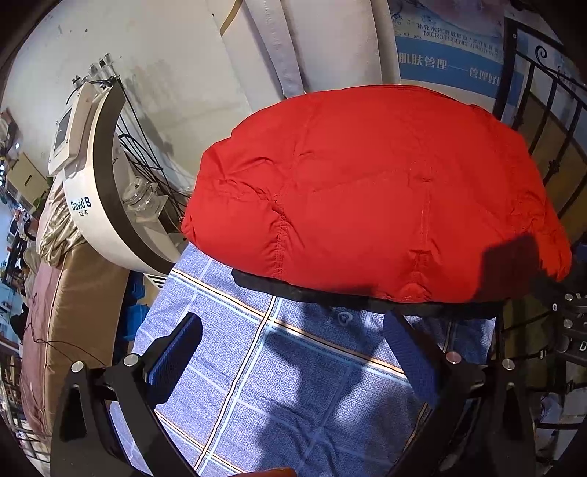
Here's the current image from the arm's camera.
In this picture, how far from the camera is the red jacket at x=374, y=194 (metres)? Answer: 0.206
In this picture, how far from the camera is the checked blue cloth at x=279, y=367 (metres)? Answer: 0.330
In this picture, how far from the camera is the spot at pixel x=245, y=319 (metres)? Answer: 0.380
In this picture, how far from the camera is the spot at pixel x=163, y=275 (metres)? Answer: 0.867
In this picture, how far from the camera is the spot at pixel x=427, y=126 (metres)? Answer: 0.207
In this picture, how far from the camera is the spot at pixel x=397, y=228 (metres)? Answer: 0.198
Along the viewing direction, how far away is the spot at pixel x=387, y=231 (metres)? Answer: 0.201
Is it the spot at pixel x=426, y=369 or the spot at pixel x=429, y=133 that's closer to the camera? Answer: spot at pixel x=426, y=369
